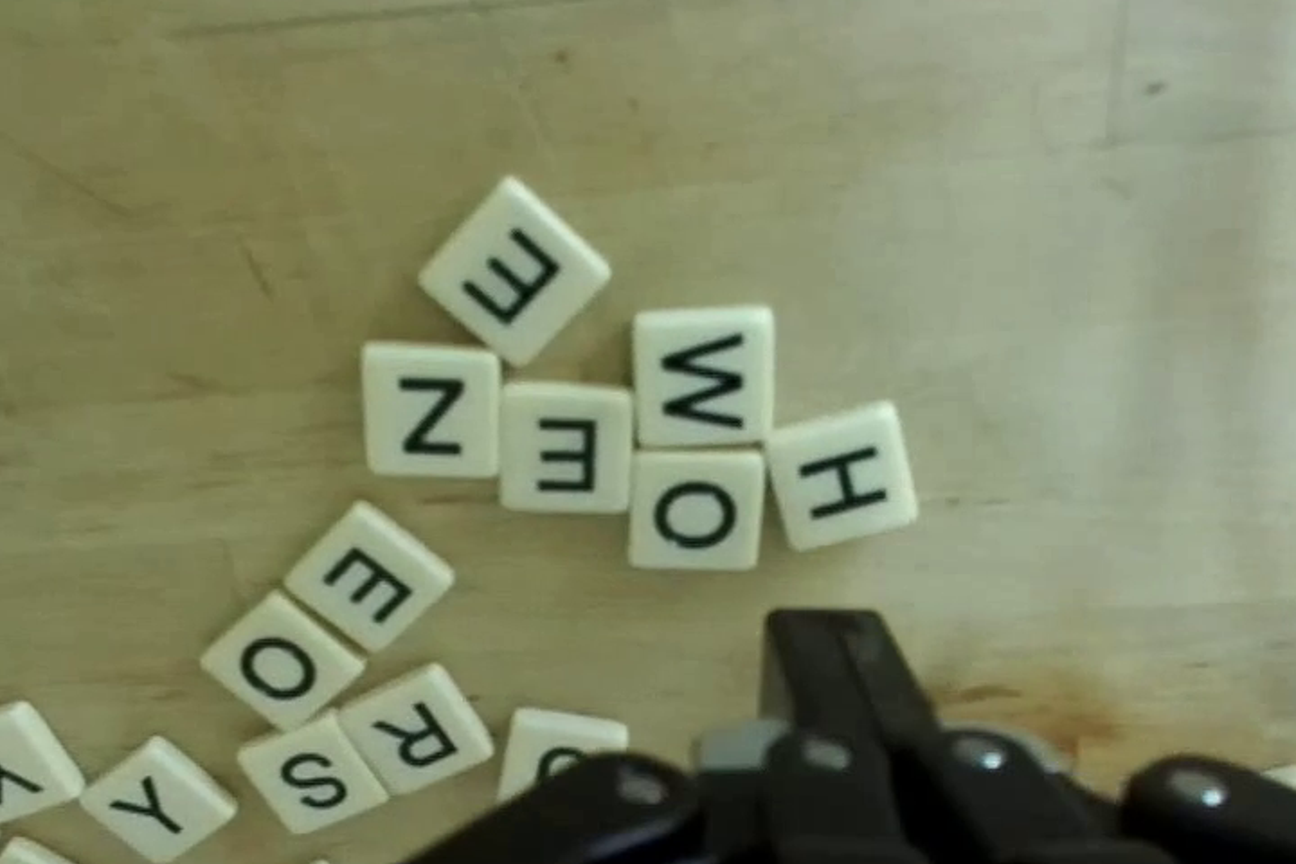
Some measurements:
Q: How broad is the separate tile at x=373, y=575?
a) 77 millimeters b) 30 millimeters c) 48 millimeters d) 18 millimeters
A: d
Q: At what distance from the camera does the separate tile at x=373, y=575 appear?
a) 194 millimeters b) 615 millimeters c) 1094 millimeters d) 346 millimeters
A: a
